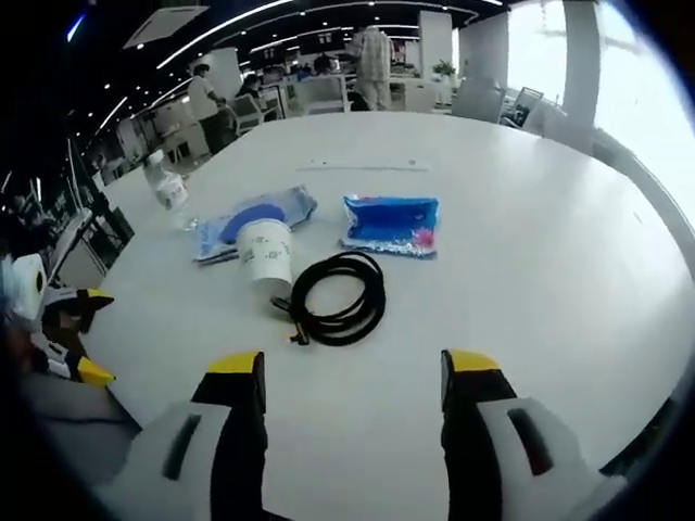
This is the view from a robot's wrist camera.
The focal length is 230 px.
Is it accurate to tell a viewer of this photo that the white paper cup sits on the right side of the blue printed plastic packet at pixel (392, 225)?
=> No
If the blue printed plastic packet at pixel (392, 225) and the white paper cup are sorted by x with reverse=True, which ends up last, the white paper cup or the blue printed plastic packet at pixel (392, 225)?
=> The white paper cup
